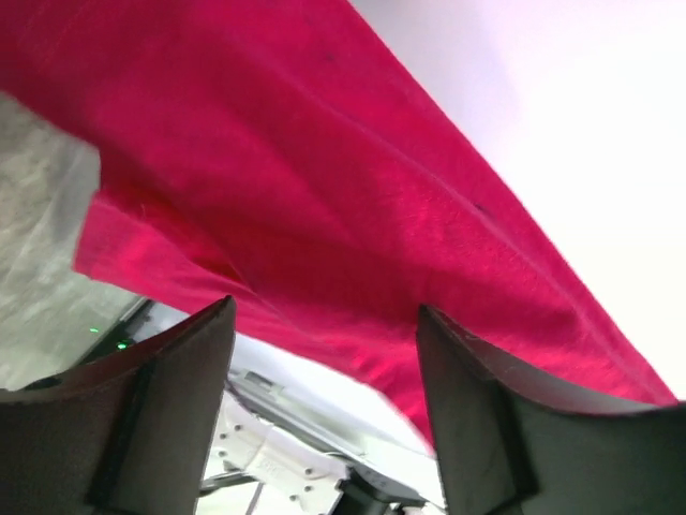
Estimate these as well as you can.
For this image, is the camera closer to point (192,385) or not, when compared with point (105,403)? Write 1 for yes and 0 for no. 0
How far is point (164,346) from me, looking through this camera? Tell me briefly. 0.098 m or so.
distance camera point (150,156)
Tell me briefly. Close to 0.151 m.
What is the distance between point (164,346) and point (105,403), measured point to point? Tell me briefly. It's about 0.029 m.
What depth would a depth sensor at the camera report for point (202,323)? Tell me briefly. 0.118 m or so.
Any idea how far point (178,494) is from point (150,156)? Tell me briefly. Roughly 0.111 m.
